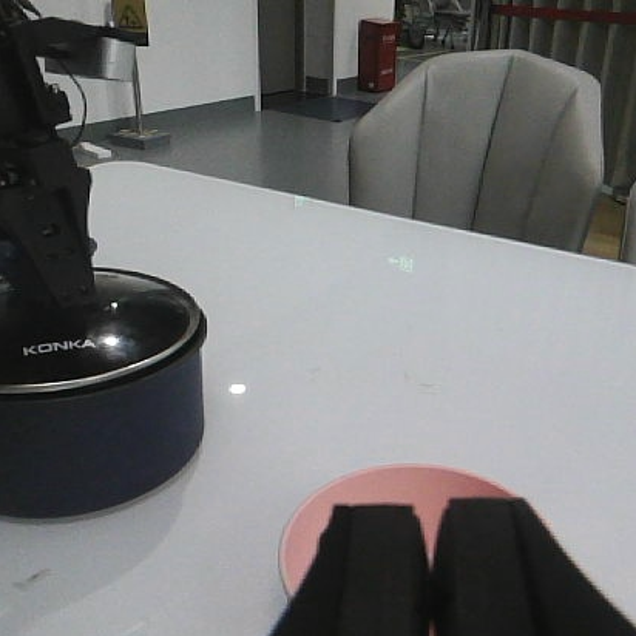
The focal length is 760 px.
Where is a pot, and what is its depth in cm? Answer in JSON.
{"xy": [62, 412], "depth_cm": 40.6}
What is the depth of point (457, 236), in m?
0.959
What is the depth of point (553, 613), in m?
0.083
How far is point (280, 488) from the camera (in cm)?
49.0
